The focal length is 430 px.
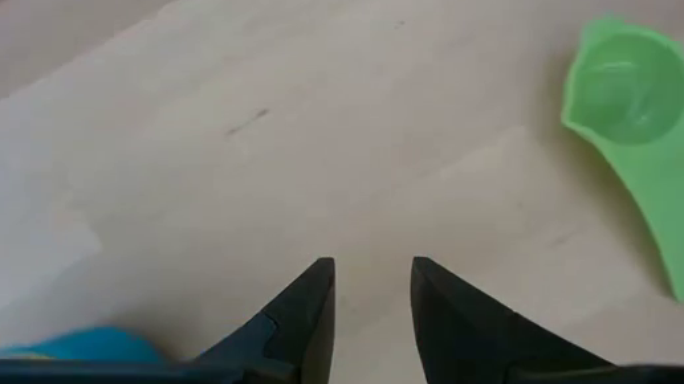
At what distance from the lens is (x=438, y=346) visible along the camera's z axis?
3.31 inches

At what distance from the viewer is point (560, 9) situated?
0.703 ft

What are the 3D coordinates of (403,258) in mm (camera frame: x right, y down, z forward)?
(29, 32, 206)

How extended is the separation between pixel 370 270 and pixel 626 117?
13.7 cm

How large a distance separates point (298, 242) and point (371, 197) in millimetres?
41

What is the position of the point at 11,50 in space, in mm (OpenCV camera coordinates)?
(-171, -73, 217)

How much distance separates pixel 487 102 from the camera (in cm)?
21.1

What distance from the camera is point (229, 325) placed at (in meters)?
0.205

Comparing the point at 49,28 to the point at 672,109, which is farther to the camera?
the point at 49,28

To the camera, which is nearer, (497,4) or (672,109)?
(672,109)

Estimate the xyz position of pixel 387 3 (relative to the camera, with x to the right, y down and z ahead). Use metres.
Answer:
(0.023, -0.094, 0.216)

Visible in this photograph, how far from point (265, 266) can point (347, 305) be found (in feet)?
0.143

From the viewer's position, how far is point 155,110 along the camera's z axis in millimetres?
213

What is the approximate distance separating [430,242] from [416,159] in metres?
0.041

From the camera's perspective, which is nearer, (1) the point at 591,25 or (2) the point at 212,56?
(1) the point at 591,25

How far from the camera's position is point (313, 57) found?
21.4cm

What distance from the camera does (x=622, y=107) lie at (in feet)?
0.656

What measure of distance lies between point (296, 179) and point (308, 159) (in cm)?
1.1

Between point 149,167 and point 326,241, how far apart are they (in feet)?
0.315

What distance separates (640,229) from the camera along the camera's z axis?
20.5cm

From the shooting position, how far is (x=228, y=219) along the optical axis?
20.9 cm
